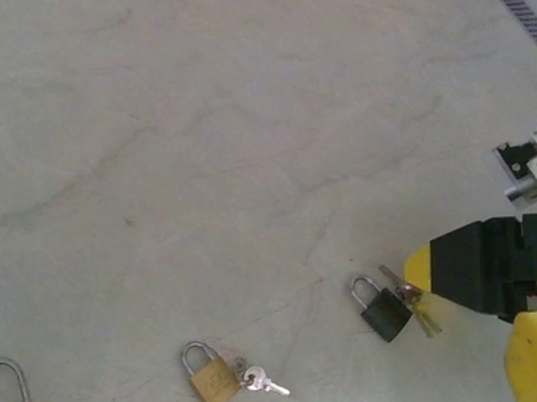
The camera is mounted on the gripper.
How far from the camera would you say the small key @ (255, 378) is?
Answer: About 13.4 inches
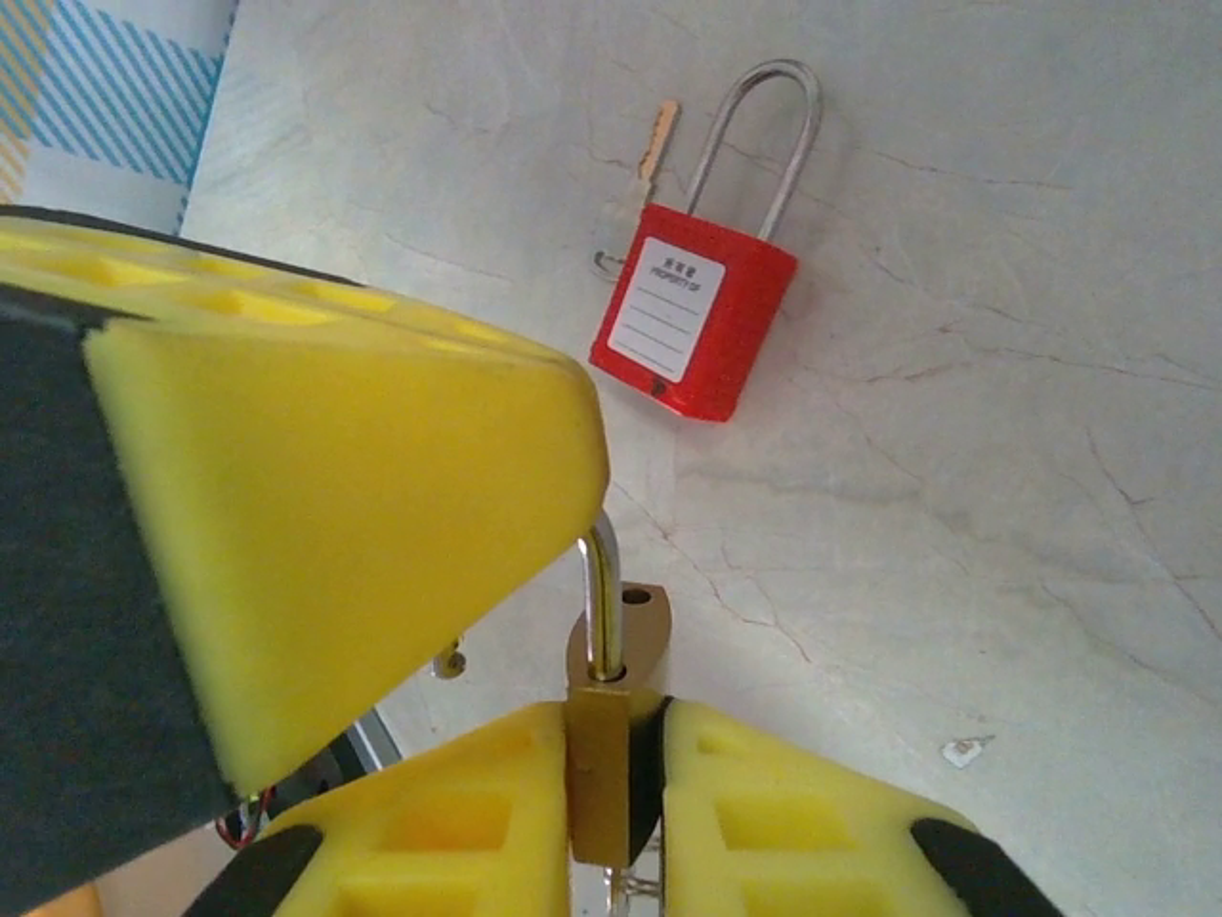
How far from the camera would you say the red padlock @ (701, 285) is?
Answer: About 7.1 inches
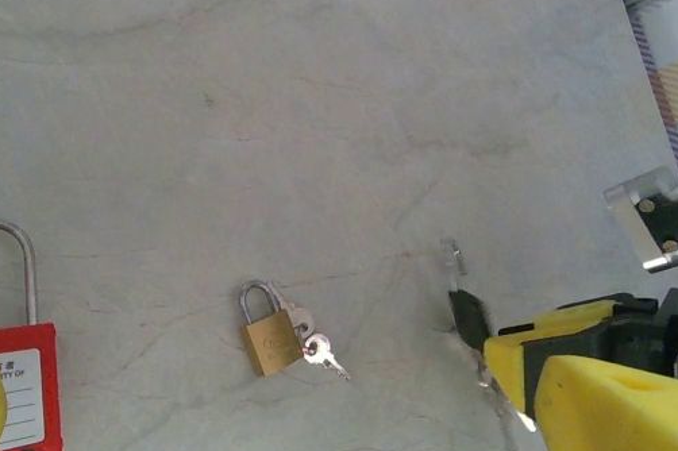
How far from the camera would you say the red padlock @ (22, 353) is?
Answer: About 7.1 inches
